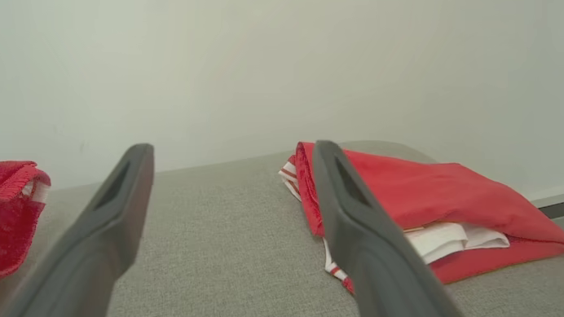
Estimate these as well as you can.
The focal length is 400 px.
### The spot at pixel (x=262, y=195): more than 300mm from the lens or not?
yes

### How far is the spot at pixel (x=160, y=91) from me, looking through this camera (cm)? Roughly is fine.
~61cm

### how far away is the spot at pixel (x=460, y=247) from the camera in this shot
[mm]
~322mm

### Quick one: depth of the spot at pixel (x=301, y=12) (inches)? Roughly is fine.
~24in

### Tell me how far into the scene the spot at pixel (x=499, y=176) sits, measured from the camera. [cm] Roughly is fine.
~83cm

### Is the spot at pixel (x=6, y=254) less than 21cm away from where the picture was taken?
no

